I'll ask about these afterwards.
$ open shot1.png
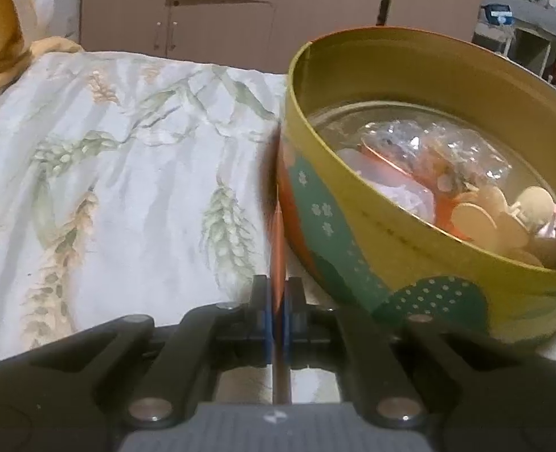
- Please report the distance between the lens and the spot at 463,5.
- 135.2 cm
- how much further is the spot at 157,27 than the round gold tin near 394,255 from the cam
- 131.2 cm
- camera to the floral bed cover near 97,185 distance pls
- 25.4 cm
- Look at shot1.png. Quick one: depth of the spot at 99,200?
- 24.6 cm
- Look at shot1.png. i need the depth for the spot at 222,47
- 154.2 cm
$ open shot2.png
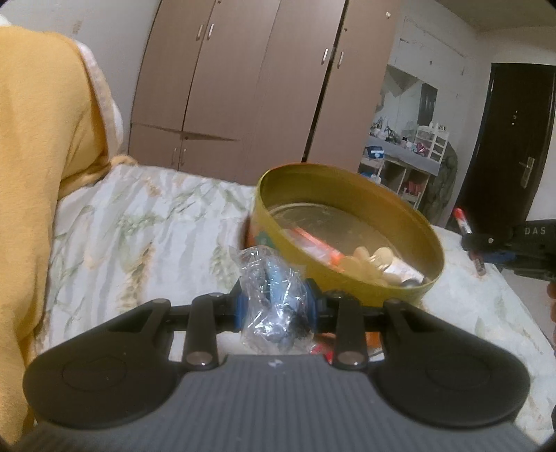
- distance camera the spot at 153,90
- 142.8 cm
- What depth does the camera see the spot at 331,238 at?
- 39.8 cm
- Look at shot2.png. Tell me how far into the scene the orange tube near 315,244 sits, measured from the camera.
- 30.1 cm
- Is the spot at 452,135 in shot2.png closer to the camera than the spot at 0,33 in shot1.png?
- no
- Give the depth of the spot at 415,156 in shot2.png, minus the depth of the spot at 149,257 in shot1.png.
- 170.1 cm
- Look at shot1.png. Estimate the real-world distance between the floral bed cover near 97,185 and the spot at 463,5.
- 159.5 cm
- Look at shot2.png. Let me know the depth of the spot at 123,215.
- 30.6 cm
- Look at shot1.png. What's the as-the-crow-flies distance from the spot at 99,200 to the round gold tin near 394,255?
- 17.5 cm
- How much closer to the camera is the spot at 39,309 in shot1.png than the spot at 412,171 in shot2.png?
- 192.2 cm
